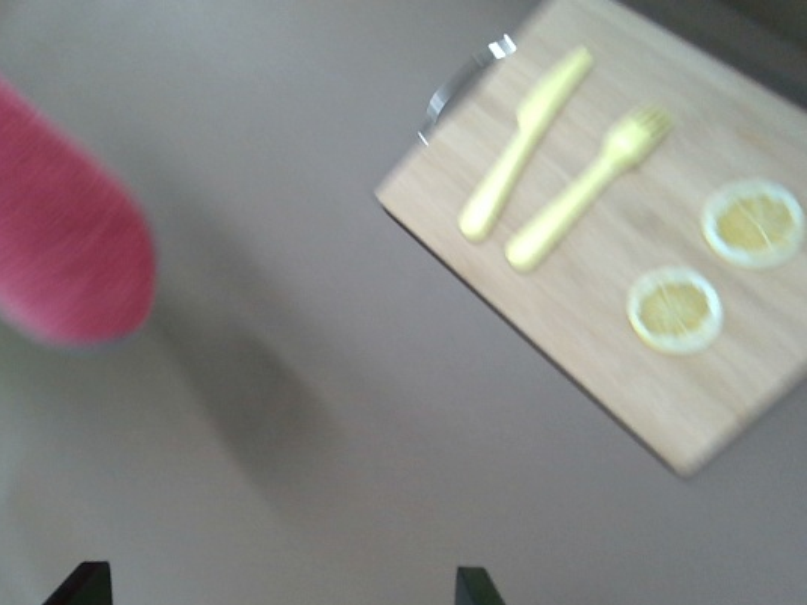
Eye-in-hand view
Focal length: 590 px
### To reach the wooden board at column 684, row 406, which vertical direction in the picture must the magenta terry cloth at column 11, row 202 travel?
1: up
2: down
2: down

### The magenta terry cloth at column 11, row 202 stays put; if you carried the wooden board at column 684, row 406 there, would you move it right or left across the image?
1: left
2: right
1: left

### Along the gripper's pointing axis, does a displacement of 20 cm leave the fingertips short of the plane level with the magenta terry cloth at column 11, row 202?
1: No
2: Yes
1: No

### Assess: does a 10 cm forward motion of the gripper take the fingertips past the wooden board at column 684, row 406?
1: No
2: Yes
1: No

